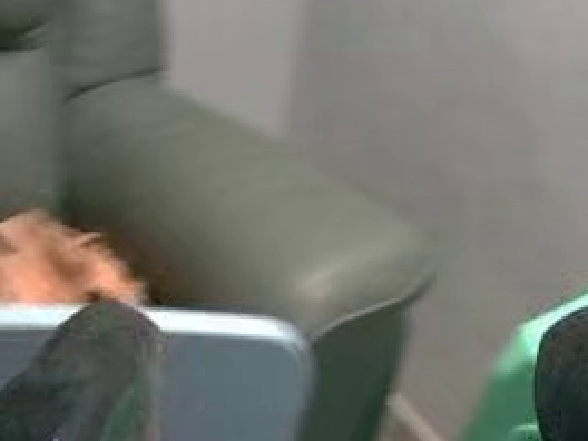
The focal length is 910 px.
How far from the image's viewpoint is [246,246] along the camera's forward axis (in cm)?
89.4

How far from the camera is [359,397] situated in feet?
2.951

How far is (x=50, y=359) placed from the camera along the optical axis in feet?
0.259

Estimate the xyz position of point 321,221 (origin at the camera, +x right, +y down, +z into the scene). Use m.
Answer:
(0.027, 0.002, 0.912)

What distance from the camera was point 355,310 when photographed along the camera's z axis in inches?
33.25

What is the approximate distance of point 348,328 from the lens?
84.1 centimetres

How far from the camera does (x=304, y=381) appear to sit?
61.1 cm

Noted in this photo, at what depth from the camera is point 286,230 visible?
90.2 centimetres

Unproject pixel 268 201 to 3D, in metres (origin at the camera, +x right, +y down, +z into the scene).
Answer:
(-0.028, -0.019, 0.939)

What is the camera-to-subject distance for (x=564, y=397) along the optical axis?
9.2cm

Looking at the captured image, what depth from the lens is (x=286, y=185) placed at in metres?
0.964

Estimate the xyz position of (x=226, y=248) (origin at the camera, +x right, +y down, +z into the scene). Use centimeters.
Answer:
(-6.9, 2.9, 90.1)
